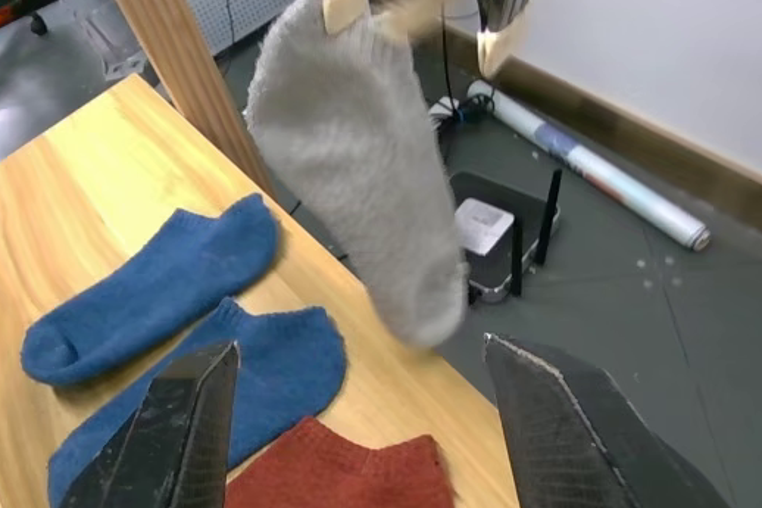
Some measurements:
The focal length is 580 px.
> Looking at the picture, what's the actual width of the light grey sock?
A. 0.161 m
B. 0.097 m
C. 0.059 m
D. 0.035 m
C
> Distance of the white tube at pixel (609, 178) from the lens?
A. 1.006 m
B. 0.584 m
A
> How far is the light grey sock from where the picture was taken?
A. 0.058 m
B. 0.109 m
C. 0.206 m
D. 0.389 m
C
